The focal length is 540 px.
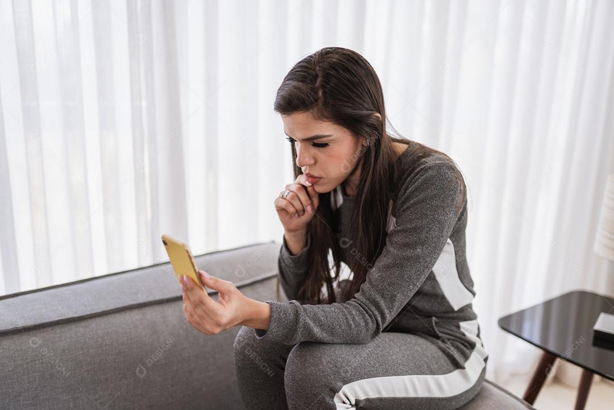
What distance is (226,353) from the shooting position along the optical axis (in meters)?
1.27

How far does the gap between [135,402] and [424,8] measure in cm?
146

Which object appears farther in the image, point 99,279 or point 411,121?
point 411,121

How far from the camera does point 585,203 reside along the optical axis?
2279mm

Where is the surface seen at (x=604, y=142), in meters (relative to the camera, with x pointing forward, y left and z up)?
(2.21, -1.21, 0.26)

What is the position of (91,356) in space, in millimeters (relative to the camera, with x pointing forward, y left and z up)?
(1100, 436, -306)

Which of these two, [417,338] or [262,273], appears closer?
[417,338]

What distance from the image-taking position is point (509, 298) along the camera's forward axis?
2238mm

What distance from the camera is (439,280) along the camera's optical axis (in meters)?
1.16

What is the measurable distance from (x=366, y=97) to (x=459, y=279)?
45 centimetres

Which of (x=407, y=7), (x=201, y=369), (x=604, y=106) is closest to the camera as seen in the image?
(x=201, y=369)

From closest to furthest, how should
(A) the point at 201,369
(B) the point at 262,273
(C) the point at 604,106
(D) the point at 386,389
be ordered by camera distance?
(D) the point at 386,389
(A) the point at 201,369
(B) the point at 262,273
(C) the point at 604,106

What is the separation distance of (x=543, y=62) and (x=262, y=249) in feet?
4.36

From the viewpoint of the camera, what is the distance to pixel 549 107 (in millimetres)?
2111

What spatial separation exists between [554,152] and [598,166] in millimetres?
219

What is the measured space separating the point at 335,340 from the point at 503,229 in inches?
54.5

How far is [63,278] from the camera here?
4.69ft

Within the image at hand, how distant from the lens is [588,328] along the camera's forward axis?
143cm

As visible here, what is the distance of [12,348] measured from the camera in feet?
3.41

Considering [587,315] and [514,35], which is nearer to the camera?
[587,315]

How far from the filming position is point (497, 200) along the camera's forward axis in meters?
2.12

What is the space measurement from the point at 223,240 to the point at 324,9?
2.53 feet

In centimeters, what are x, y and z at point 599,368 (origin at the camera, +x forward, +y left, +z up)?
(123, -67, -37)
